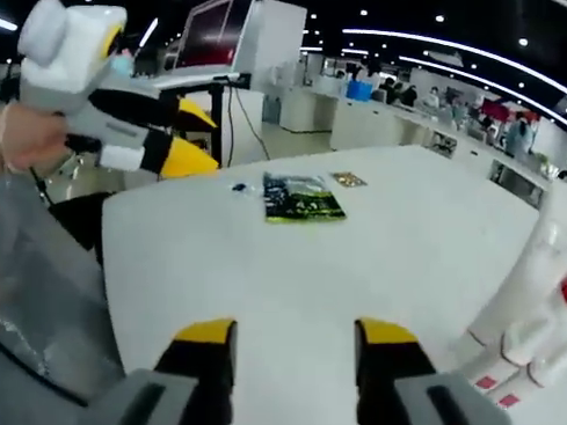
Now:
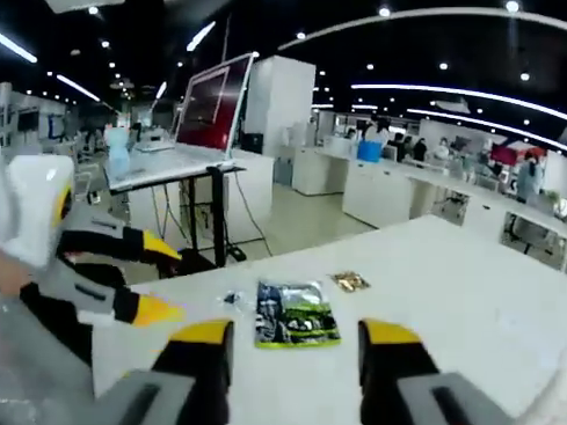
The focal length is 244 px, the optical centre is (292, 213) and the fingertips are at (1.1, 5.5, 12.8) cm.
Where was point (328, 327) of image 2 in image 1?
[331, 207]
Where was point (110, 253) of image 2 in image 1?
[142, 116]
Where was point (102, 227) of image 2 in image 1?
[137, 92]
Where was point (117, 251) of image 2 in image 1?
[148, 114]
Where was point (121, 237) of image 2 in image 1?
[157, 98]
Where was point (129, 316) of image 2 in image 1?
[158, 162]
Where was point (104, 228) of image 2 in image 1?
[139, 90]
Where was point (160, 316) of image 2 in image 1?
[192, 169]
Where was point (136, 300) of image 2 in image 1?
[168, 141]
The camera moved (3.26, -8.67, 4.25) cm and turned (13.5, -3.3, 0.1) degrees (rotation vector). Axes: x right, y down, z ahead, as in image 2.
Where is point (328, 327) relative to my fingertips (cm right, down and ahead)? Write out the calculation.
Same point in image 1: (331, 207)
Lens distortion: too large to triangulate
Depth: about 32.7 cm
Right of the camera: about 5.3 cm
Down from the camera: about 16.7 cm
Offset = (right, down, depth) - fingertips = (5.3, 16.7, 32.7) - (1.1, 5.5, 12.8) = (4.2, 11.2, 19.9) cm
Between the fingers? no
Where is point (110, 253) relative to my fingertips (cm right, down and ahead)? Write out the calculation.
Same point in image 1: (142, 116)
Lens distortion: too large to triangulate
Depth: about 17.6 cm
Right of the camera: about -16.7 cm
Down from the camera: about 3.6 cm
Offset = (right, down, depth) - fingertips = (-16.7, 3.6, 17.6) - (1.1, 5.5, 12.8) = (-17.8, -1.9, 4.8) cm
Between the fingers? no
